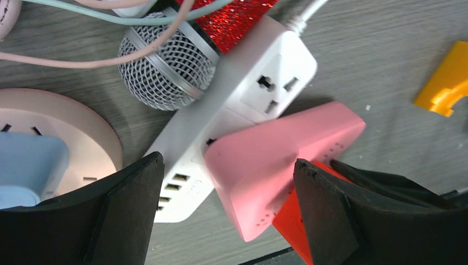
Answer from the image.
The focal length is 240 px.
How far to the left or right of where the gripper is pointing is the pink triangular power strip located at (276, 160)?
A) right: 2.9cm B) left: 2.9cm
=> A)
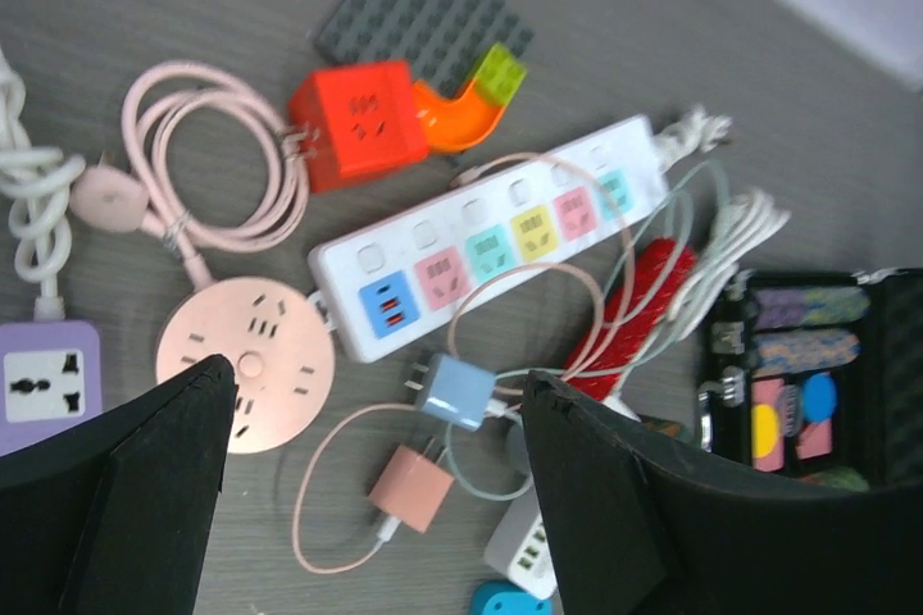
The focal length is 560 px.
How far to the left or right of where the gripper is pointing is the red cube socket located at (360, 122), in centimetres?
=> Left: 1.3cm
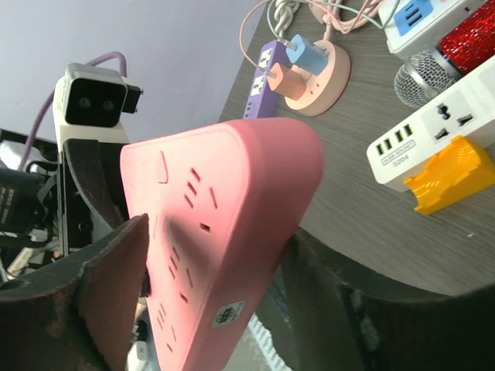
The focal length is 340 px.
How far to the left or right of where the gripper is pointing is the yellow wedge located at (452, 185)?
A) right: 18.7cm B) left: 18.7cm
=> A)
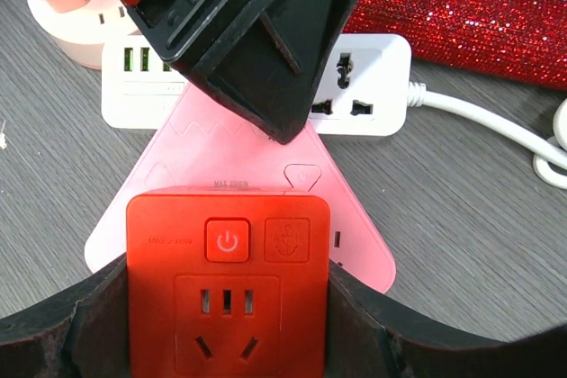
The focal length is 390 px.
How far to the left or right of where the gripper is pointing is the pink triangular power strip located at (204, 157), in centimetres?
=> Left: 1.2cm
